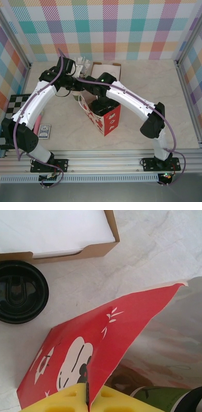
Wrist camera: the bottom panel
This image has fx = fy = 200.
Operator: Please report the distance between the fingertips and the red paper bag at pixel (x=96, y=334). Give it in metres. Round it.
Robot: About 0.04 m
